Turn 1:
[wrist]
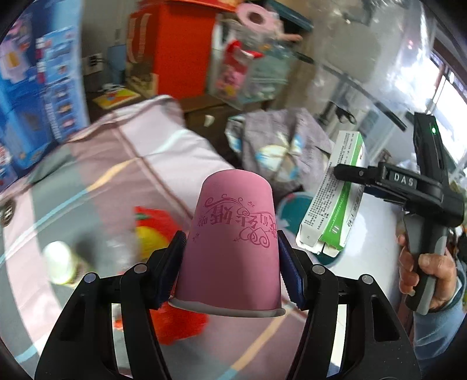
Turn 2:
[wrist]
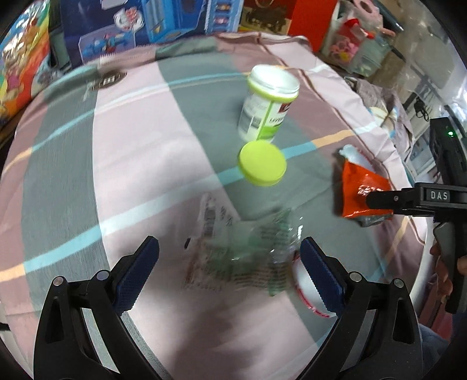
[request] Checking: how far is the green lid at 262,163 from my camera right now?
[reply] 19.0 centimetres
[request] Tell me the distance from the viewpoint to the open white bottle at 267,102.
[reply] 15.8 centimetres
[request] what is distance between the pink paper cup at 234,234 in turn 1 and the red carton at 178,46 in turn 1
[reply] 57.1 centimetres
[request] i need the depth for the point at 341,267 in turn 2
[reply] 7.1 centimetres
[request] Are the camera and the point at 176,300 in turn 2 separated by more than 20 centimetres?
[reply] no
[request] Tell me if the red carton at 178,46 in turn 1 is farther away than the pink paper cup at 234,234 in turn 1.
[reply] yes
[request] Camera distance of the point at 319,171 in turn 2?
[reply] 21.4 centimetres
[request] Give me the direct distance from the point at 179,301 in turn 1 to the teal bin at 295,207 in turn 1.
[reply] 47.8 centimetres
